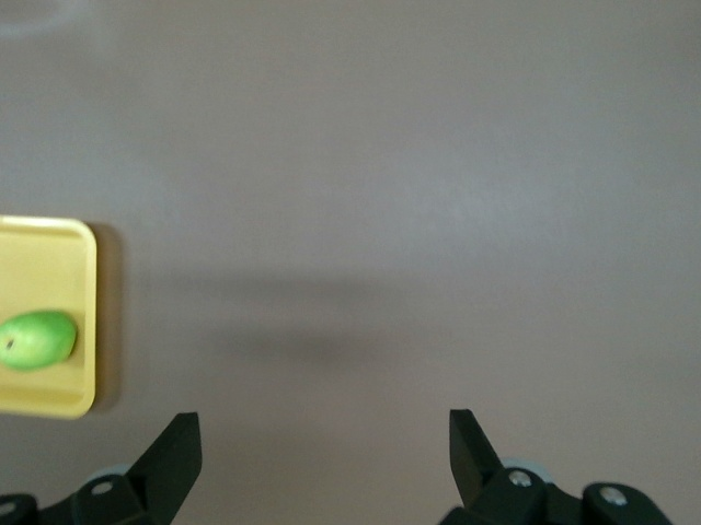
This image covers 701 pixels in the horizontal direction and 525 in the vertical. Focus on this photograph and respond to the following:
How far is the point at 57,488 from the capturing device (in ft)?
1.98

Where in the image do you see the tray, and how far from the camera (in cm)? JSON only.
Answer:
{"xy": [85, 284], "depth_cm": 54.0}

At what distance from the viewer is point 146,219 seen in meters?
0.56

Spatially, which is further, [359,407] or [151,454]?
[359,407]

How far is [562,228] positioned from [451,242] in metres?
0.13

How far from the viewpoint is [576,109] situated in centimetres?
49.1

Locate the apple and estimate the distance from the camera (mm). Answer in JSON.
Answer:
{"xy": [37, 339], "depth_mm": 518}

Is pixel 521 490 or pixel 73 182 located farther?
pixel 73 182

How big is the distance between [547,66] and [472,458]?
1.671 ft

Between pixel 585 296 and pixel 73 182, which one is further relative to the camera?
pixel 73 182

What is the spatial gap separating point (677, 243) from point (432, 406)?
349mm

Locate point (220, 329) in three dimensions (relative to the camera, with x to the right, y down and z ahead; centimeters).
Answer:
(-17.6, 8.7, 56.1)

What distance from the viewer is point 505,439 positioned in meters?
0.53

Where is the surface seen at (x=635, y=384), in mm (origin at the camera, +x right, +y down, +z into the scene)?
(341, 146, 507)

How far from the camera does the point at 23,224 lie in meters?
0.55

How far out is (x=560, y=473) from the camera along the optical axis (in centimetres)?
52.5

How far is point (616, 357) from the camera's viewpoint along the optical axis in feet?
1.66

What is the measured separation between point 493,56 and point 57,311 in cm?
65.6

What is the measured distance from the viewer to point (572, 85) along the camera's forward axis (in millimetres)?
490
